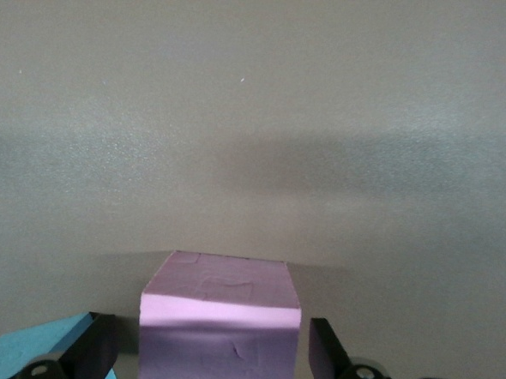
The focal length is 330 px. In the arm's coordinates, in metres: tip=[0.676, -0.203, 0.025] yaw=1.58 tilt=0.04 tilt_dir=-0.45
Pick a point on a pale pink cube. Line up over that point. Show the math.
Pale pink cube: at (219, 339)
Spot straight below the gripper: (213, 335)
Error right in the picture: about 0.005 m
Error up in the picture: about 0.014 m
Picture right, in the arm's axes = (cos(yaw), sin(yaw)) = (cos(1.58), sin(1.58)) = (-0.009, 1.000)
Picture up, in the arm's axes = (-sin(yaw), cos(yaw)) = (-1.000, -0.009)
Move = error right * picture right + error up * picture up = 0.005 * (-0.009, 1.000) + 0.014 * (-1.000, -0.009) = (-0.014, 0.005) m
New position = tip + move = (0.676, -0.203) + (-0.014, 0.005) = (0.662, -0.198) m
Distance to move = sqrt((-0.014)^2 + 0.005^2) = 0.015 m
Lined up to begin with (within 0.02 m)? 0.015 < 0.02, so yes
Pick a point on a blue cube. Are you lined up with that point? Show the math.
Blue cube: at (34, 346)
Spot straight below the gripper: (213, 335)
Error right in the picture: about -0.091 m
Error up in the picture: about -0.006 m
Picture right, in the arm's axes = (cos(yaw), sin(yaw)) = (cos(1.58), sin(1.58)) = (-0.009, 1.000)
Picture up, in the arm's axes = (-sin(yaw), cos(yaw)) = (-1.000, -0.009)
Move = error right * picture right + error up * picture up = -0.091 * (-0.009, 1.000) + (-0.006) * (-1.000, -0.009) = (0.007, -0.091) m
New position = tip + move = (0.676, -0.203) + (0.007, -0.091) = (0.683, -0.294) m
Distance to move = sqrt(0.007^2 + (-0.091)^2) = 0.091 m
Lined up (within 0.02 m)? 0.091 >= 0.02, so no
